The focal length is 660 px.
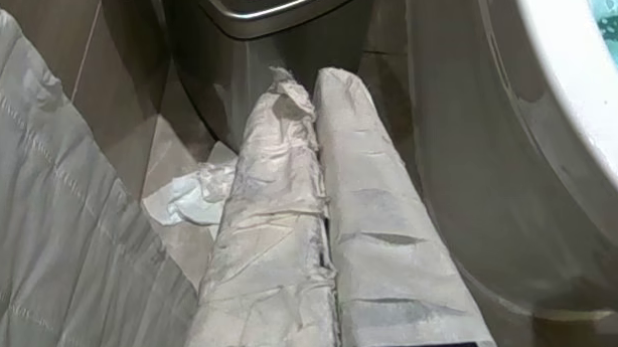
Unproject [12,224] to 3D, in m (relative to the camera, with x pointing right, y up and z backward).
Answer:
(-0.103, -0.018, -0.221)

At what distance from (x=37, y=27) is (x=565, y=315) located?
608 millimetres

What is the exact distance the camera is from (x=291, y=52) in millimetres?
597

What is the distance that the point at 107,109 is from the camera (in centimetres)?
62.4

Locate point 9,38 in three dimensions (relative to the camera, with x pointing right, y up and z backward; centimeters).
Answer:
(-9.6, 4.3, -20.1)

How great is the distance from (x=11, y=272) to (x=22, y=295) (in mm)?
14

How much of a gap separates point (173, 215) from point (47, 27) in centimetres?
34.9

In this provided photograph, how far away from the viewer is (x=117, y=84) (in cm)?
64.6

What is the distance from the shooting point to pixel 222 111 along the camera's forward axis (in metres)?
0.70

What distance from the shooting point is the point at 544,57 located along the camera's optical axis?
0.40 meters

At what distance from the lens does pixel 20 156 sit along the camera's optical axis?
220 mm

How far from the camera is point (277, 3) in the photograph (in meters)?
0.55

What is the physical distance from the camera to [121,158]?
2.268ft

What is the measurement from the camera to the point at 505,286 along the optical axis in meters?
0.70

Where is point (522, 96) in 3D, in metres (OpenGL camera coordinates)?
(0.129, 0.048, -0.413)
